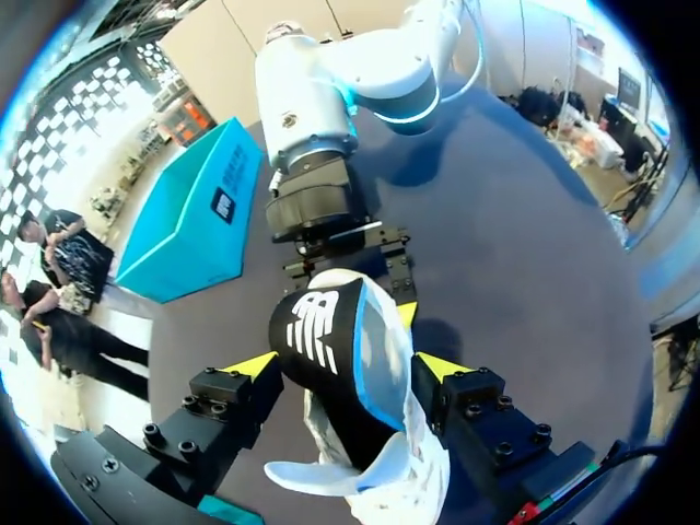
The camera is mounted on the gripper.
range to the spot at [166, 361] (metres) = 0.342
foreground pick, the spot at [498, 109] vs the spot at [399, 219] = spot at [399, 219]
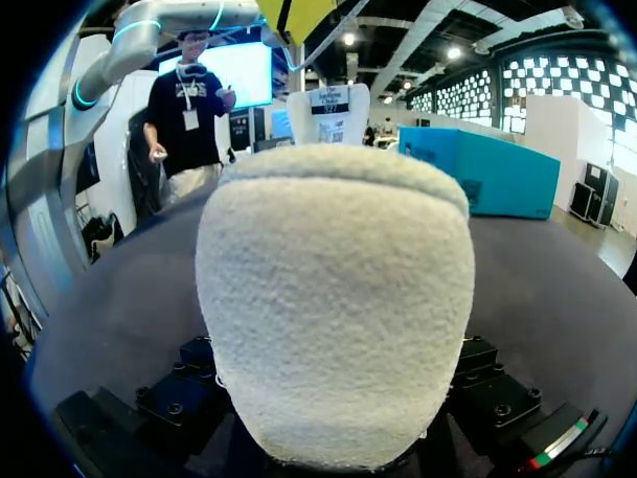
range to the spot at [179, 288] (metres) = 0.194
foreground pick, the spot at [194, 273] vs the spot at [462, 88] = spot at [194, 273]
